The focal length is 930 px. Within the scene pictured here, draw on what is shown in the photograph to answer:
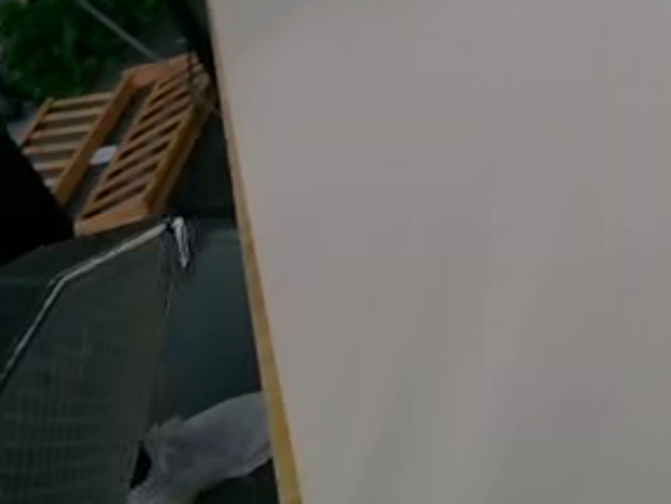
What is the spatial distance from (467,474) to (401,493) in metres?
0.02

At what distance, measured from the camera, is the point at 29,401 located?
0.231 feet

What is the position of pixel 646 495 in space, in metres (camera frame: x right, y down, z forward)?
(0.073, 0.058, 0.214)

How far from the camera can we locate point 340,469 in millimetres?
265

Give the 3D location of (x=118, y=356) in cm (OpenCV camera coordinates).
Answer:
(-1.9, 0.9, 8.7)

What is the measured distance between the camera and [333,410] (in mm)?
282

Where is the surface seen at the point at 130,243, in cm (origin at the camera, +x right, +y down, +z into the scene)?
(-2.0, -0.1, 9.4)

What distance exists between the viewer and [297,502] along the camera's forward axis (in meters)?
0.26

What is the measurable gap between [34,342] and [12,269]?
0.043ft

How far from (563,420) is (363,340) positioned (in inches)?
3.04

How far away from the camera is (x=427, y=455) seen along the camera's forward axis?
25.6 centimetres

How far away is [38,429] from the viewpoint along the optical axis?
0.235 feet

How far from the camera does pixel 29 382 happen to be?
0.07 metres

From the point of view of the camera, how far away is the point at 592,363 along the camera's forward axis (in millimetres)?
247

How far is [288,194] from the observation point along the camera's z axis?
1.212 feet
